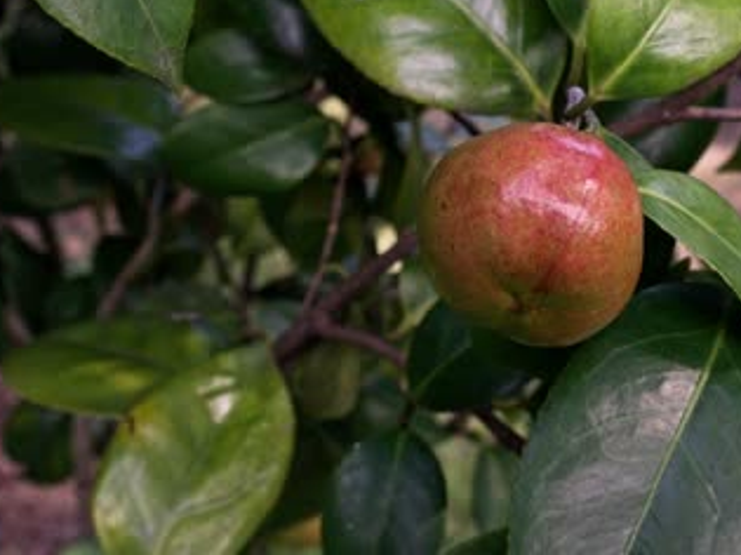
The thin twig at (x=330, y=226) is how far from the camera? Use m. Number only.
0.448
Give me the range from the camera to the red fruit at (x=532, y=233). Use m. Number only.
0.308
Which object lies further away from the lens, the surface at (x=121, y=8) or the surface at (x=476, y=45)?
surface at (x=476, y=45)
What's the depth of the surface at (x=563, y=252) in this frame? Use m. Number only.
0.307
